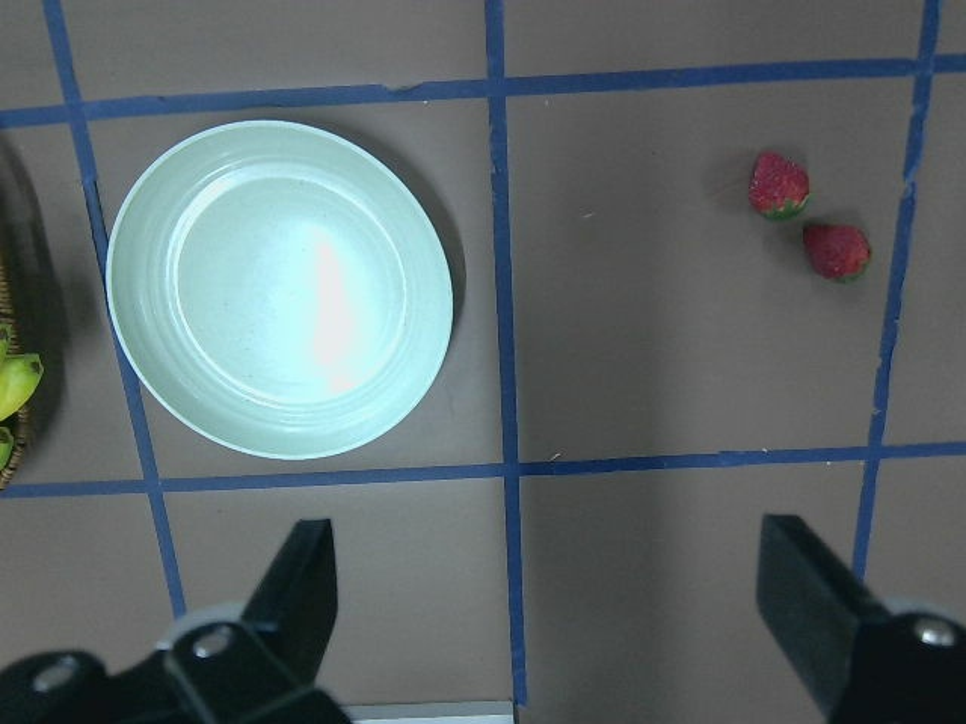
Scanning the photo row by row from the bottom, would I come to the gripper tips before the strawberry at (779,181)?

yes

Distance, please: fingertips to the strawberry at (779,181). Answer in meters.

0.302m

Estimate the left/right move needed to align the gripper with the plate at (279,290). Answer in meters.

0.147m left

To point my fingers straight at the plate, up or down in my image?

up

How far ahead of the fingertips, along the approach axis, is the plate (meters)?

0.273m

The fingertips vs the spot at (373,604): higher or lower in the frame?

higher

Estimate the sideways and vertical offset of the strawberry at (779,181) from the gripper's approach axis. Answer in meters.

0.139m right; 0.087m up

